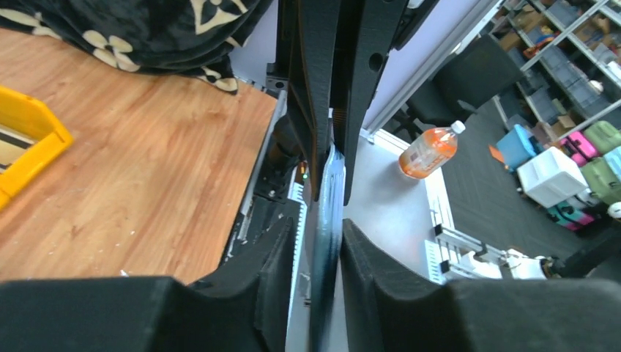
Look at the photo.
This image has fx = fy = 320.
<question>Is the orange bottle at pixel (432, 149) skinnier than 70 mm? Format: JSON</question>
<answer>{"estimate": false}</answer>
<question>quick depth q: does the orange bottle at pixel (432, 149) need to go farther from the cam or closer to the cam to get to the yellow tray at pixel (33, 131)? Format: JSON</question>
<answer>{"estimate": "closer"}</answer>
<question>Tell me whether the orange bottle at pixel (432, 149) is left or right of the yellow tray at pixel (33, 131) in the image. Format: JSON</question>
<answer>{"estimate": "right"}</answer>
